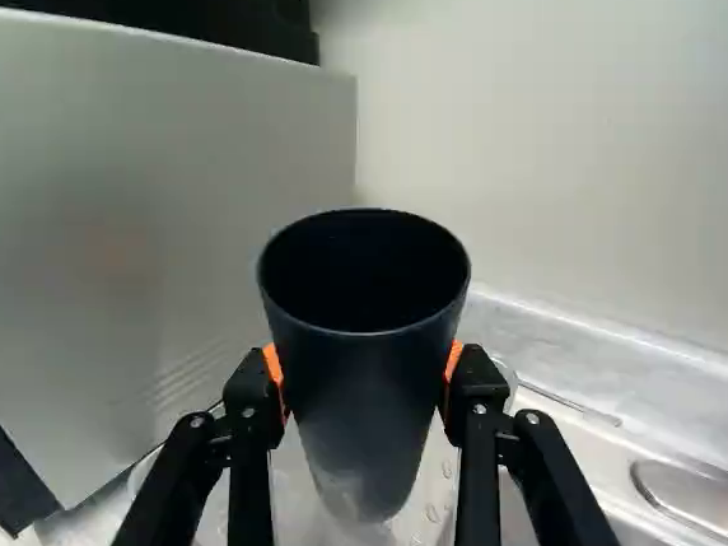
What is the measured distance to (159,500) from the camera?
8.9cm

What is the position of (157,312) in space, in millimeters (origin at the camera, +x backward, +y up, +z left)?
(-216, -29, 150)

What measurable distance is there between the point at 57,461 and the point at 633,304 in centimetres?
50.6

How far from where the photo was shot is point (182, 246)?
0.715 ft

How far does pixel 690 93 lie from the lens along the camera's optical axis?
0.794ft

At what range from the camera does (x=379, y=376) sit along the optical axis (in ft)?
0.333

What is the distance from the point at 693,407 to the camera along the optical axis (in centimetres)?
28.8

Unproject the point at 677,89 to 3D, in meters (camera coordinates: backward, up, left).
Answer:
(-0.245, 0.153, -0.262)

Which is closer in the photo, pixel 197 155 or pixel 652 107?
pixel 197 155

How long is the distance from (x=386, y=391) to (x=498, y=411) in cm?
5.2

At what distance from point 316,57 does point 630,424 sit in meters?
0.509

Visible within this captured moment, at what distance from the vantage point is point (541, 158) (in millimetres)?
316

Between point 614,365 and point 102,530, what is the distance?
484mm

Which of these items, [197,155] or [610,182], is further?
[610,182]

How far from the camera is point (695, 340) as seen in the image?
0.293 meters

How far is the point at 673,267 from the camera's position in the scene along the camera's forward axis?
0.286 metres

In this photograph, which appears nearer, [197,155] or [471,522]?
[471,522]
